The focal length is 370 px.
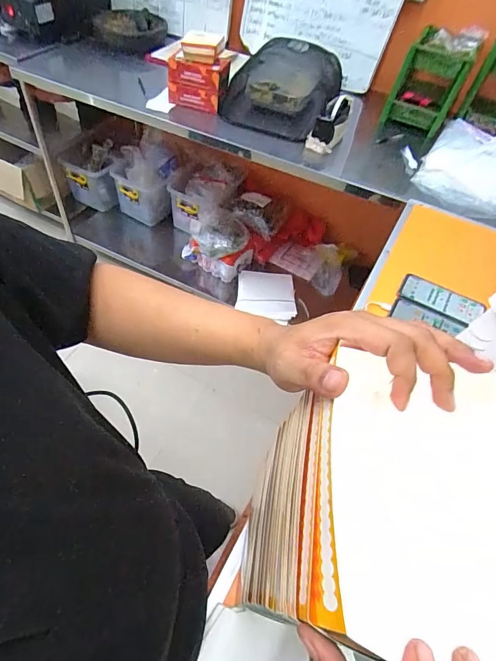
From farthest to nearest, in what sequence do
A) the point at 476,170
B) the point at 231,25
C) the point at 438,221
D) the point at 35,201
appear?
the point at 35,201 > the point at 231,25 > the point at 476,170 > the point at 438,221

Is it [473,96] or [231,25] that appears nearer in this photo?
[473,96]

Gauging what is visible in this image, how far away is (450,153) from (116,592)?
1.42 metres

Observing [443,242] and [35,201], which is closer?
[443,242]

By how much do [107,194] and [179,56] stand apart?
0.96 metres

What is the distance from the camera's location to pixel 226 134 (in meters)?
1.26

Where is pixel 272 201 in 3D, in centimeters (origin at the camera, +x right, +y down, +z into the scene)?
(10.5, -67.6, 203.3)

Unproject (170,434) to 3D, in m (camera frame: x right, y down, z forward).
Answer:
(-0.364, 0.471, 1.594)

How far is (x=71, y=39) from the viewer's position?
1.73 m

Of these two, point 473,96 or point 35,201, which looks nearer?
point 473,96

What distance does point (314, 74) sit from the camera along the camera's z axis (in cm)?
145.3

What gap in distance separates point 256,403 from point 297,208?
3.446ft

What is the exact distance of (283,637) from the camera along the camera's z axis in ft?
1.43

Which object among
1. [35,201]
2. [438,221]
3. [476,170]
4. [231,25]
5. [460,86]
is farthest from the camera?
[35,201]

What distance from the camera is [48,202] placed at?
205.5cm

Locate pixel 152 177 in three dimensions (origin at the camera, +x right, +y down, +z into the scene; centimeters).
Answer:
(-51.6, -78.4, 192.4)

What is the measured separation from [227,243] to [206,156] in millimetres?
547

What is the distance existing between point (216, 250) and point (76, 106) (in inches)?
44.50

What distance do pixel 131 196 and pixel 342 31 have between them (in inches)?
45.92

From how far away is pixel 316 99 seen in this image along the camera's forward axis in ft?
4.49

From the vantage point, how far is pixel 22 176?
199.3 cm

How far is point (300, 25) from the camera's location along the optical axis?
149.0 cm

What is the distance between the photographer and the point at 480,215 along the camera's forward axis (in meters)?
1.11
